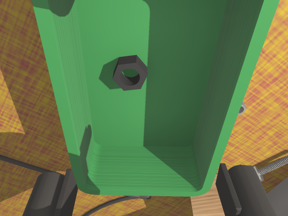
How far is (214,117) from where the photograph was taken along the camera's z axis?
152 mm

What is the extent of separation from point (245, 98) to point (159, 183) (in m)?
0.09

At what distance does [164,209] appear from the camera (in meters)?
0.28

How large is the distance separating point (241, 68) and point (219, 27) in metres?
0.04

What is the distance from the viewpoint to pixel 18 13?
0.14 metres

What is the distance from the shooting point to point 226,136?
5.58 inches

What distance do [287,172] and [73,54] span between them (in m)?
0.22

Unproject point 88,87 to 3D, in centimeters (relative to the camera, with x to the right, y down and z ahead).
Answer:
(-3.8, -1.4, 17.2)

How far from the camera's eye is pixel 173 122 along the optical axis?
19.3 centimetres

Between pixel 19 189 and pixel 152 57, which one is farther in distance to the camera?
pixel 19 189

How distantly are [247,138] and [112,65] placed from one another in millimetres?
128

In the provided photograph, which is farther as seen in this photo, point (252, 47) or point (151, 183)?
point (151, 183)

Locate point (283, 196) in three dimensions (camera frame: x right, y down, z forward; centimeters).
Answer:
(13.5, 8.6, 24.2)

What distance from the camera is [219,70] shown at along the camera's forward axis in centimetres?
14.4

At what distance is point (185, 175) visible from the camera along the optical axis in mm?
189

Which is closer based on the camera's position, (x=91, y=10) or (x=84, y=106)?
(x=91, y=10)

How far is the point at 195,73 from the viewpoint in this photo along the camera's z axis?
0.541ft

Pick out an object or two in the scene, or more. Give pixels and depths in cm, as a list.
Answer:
- tray (174, 97): 17.8 cm
- nut (130, 81): 16.3 cm
- bolt (270, 167): 22.0 cm
